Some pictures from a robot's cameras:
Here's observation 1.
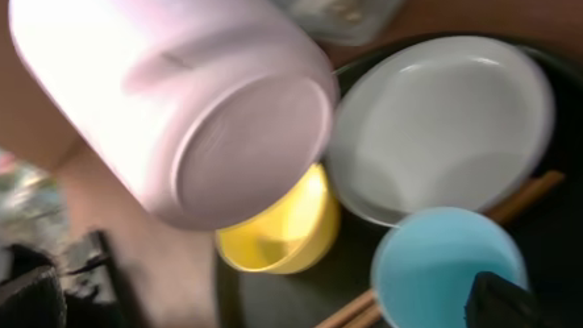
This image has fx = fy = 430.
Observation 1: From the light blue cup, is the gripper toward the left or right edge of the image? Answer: left
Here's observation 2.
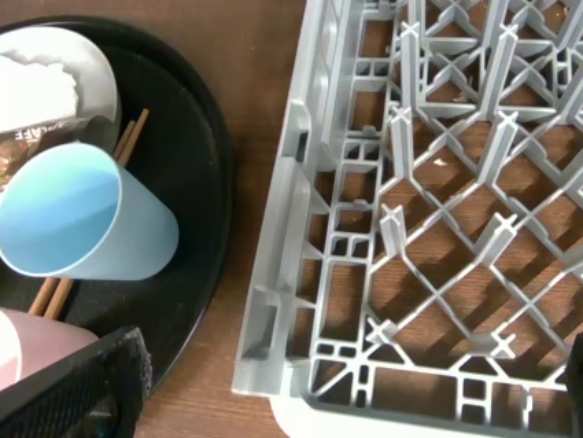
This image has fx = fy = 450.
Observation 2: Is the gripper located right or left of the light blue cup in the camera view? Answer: right
